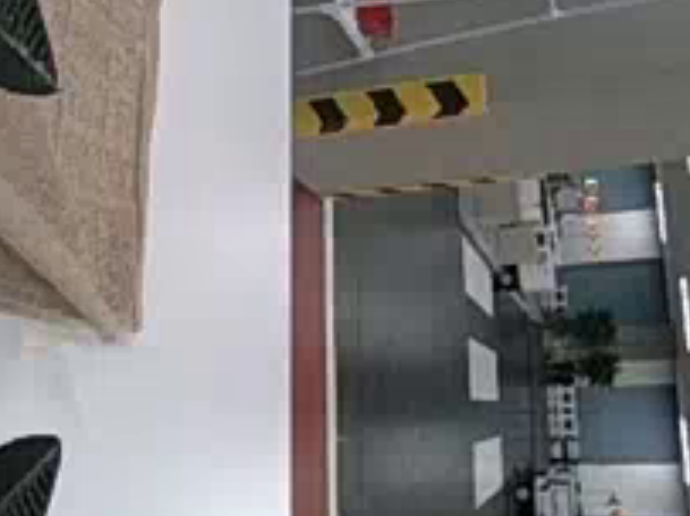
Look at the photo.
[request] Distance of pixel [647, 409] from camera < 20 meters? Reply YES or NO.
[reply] YES.
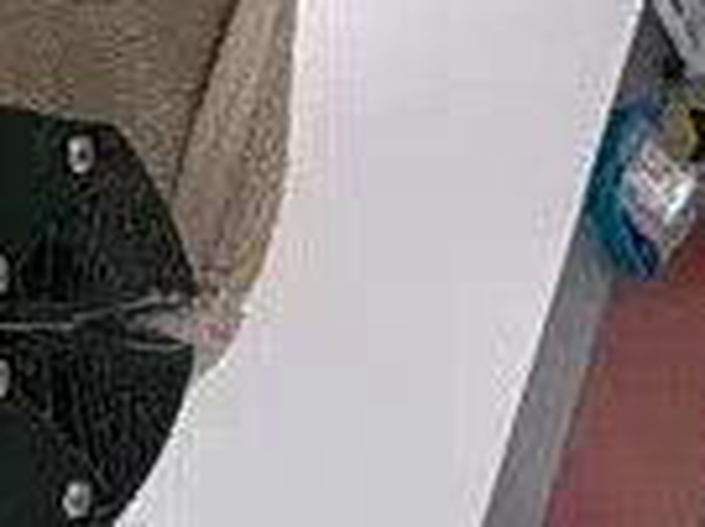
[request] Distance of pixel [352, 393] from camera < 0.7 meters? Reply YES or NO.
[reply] YES.
